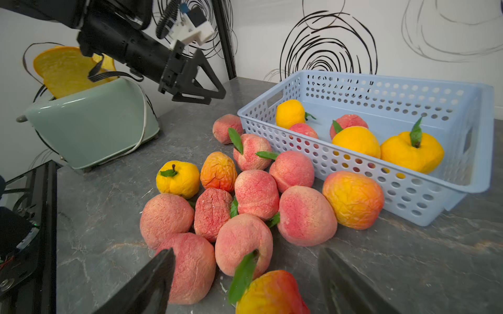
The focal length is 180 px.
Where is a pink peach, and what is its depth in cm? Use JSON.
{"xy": [245, 234], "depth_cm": 18.9}
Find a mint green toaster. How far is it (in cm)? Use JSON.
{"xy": [91, 123], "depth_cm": 41.1}
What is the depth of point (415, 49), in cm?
40.3
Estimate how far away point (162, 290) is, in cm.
8.2
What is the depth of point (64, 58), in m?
0.364
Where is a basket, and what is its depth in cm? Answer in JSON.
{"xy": [454, 107], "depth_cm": 31.2}
